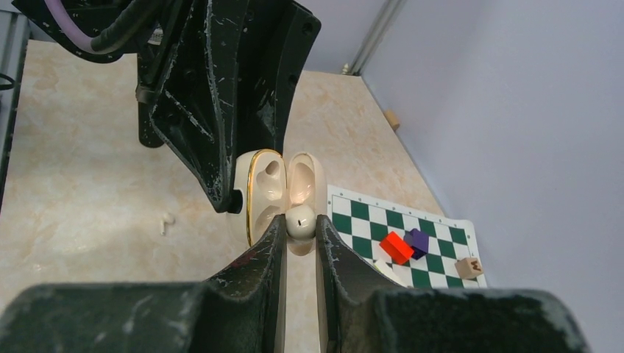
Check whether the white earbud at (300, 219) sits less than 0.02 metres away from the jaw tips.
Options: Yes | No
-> Yes
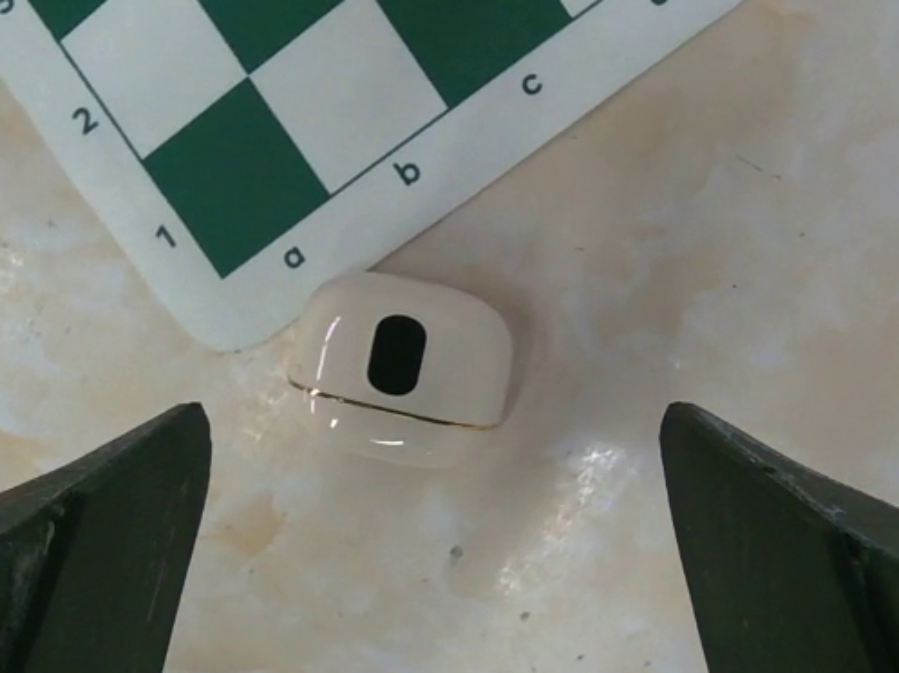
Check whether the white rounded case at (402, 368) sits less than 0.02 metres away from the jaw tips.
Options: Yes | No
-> No
